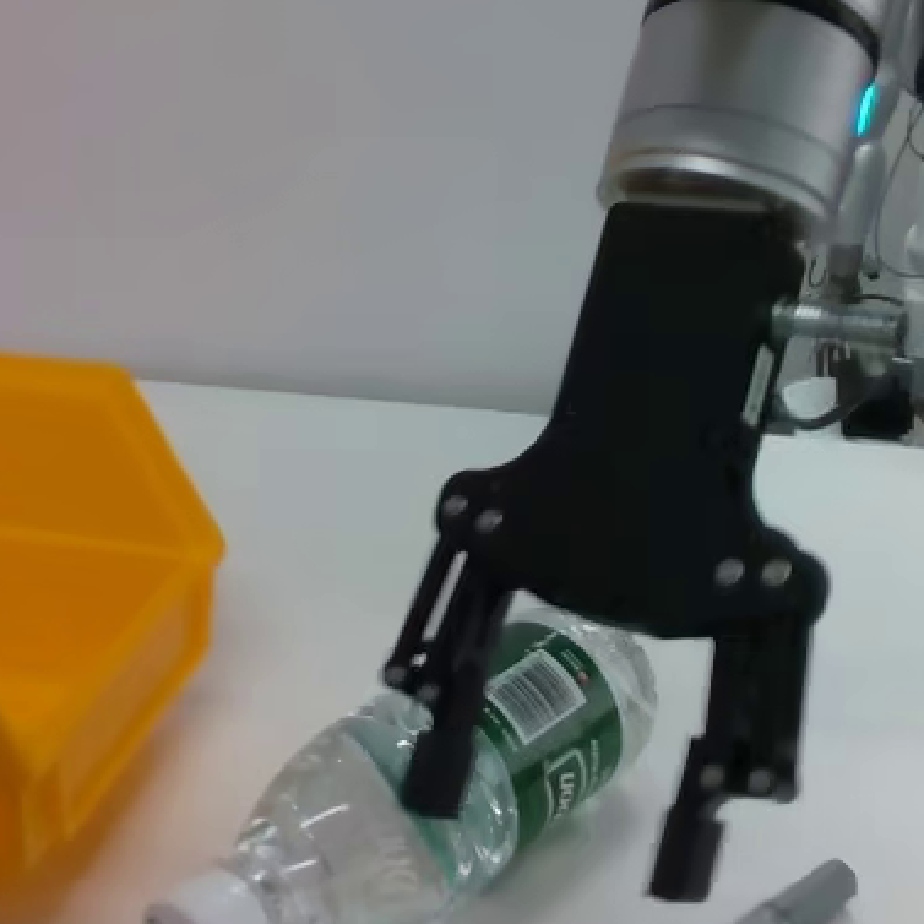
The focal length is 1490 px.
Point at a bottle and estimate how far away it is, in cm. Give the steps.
Position in the image: (332, 871)
Edge pixels: (338, 724), (459, 897)
Size in pixels = √((459 - 338)² + (897 - 724)²) = 211 px
Physical size ≈ 5.5 cm
Distance from the camera = focal length · physical size / size in pixels = 1490 · 5.5 / 211 = 38.8 cm
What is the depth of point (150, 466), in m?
0.489
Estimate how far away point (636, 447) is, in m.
0.332
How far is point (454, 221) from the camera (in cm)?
80.1
